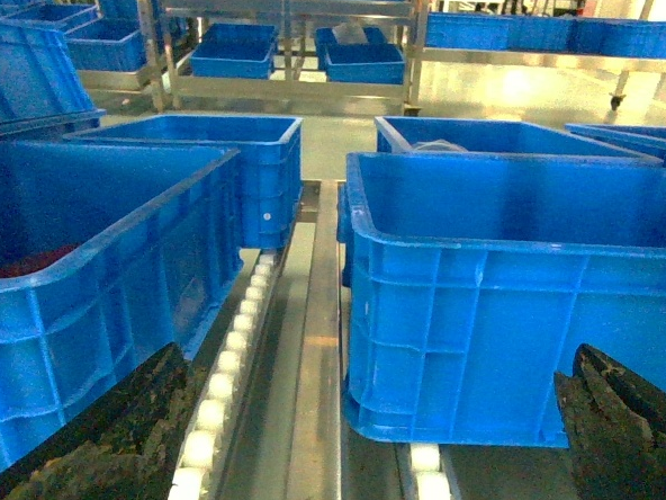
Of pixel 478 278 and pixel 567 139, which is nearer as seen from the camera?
pixel 478 278

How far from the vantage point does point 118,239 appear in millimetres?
289

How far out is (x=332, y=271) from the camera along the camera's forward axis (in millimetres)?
670

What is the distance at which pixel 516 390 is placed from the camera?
0.313 m

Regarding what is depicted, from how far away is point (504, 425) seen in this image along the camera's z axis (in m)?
0.324

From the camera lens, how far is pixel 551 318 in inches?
11.43

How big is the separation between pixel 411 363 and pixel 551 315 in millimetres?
97

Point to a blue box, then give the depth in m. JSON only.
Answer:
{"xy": [86, 285], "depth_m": 0.256}

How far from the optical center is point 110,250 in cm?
27.9

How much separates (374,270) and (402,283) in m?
0.019

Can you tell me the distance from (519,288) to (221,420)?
0.255 meters

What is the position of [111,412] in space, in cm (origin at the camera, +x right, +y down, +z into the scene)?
(-3.8, 2.8, 7.8)

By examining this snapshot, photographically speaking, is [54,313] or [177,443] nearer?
[177,443]

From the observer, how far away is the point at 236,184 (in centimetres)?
66.3

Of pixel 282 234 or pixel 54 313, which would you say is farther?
pixel 282 234

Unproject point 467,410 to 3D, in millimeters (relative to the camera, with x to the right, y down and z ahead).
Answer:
(96, 115, 320)

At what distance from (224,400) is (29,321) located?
0.208 metres

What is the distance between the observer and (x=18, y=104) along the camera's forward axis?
79.3 centimetres
